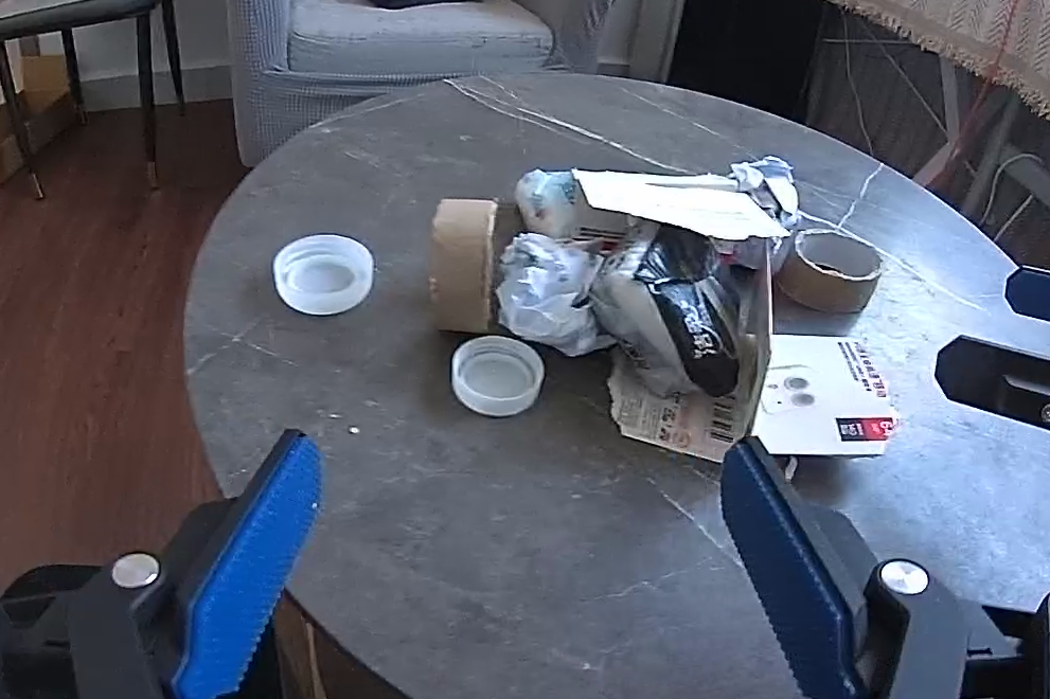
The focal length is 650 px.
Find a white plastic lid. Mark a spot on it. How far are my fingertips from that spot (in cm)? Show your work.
Where the fingertips would meet: at (514, 440), depth ~ 13.1 cm
White plastic lid: at (495, 374), depth ~ 23.0 cm
Forward = object depth - fingertip depth = 23.0 - 13.1 = 9.9 cm
Right of the fingertips ~ -0.7 cm
Down from the fingertips ~ 0.2 cm
Straight-line distance = sqrt(forward**2 + right**2 + down**2) = sqrt(9.9**2 + (-0.7)**2 + 0.2**2) = 9.9 cm
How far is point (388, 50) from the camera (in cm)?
105.6
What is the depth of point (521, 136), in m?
0.396
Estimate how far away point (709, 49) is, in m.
1.585
